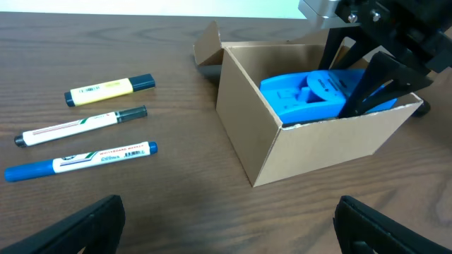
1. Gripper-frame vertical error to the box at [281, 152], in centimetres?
4.2 cm down.
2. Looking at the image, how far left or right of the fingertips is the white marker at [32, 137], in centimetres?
21.1 cm left.
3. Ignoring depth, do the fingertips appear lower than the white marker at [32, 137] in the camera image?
Yes.
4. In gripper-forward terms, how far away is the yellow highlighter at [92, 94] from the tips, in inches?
Roughly 8.7 in.
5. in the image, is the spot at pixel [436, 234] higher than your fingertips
No.
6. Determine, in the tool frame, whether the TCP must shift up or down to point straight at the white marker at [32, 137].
Down.
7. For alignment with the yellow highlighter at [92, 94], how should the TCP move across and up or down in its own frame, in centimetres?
18.0 cm left and 2.2 cm down.
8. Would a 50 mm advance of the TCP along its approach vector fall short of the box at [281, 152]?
Yes.
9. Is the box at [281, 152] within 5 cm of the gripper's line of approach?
No.
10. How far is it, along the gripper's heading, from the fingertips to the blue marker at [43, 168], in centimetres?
Roughly 11.0 cm.
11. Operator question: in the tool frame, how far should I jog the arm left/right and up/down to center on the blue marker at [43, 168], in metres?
0.180 m left and 0.062 m down.
